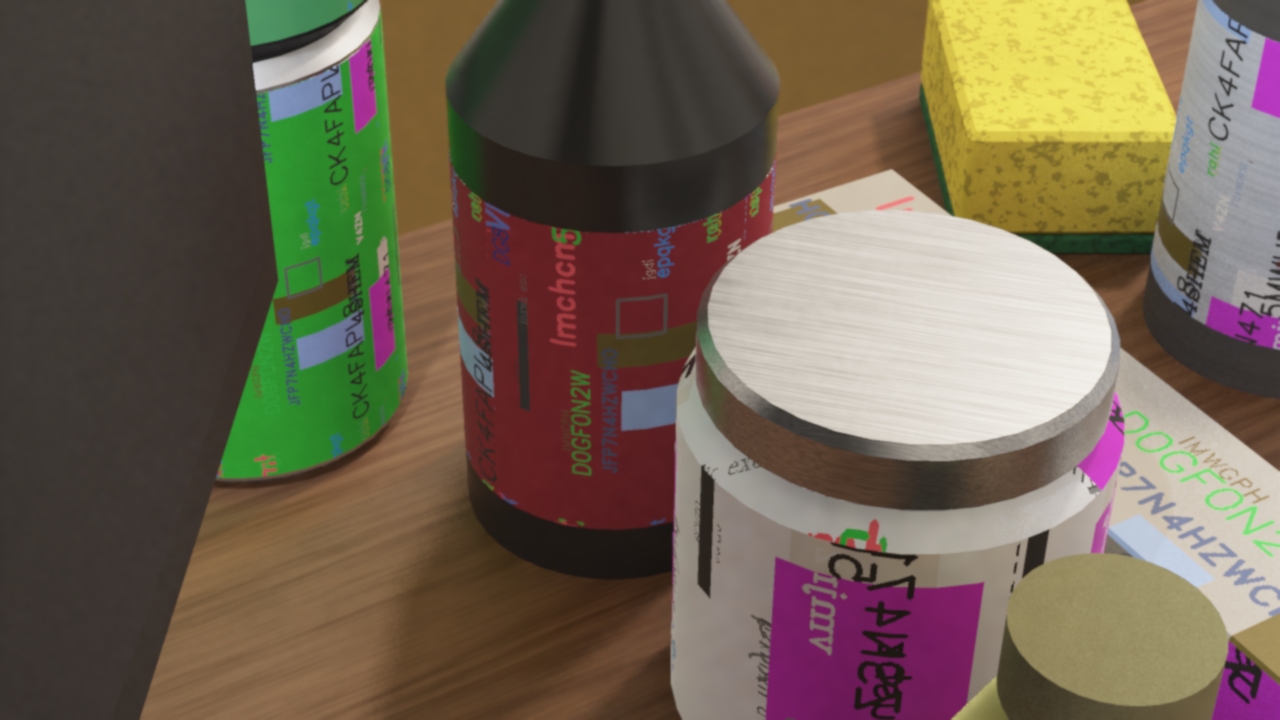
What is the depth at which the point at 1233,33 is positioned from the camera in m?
0.48

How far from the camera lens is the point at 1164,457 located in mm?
440

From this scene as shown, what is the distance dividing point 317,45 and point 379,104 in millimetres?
28

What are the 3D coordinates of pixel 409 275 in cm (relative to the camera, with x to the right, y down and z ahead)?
(-6.2, -2.3, 55.9)

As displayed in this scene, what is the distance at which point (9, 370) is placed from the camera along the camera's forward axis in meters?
0.21

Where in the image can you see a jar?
(880,464)

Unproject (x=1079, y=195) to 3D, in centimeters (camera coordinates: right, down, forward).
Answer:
(11.8, -4.4, 55.7)

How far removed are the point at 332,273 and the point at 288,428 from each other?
0.133ft

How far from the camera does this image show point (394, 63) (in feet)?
8.49

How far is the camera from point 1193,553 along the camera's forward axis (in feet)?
1.36

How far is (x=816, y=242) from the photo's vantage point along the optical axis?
0.40 m

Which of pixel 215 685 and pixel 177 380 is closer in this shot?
pixel 177 380

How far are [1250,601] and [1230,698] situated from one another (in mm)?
19

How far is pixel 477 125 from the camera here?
1.342 ft

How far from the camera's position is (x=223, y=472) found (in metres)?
0.48

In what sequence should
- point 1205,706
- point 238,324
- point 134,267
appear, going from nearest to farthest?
1. point 134,267
2. point 1205,706
3. point 238,324

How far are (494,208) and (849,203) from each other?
133mm

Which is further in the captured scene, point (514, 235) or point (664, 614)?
point (664, 614)
